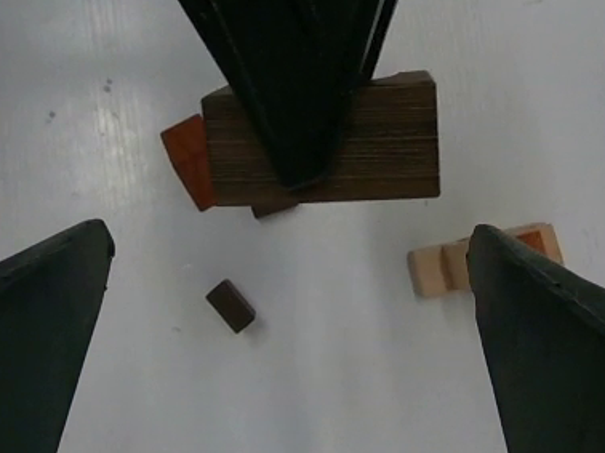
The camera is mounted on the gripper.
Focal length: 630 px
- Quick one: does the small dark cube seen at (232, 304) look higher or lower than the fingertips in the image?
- Lower.
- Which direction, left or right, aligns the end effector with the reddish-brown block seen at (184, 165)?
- Left.
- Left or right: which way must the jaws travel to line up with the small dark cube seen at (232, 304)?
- Left.
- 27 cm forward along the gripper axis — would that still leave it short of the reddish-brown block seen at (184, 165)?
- No.
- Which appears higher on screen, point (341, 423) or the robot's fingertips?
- The robot's fingertips.
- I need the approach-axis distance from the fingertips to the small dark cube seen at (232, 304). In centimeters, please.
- Approx. 9.0 cm.
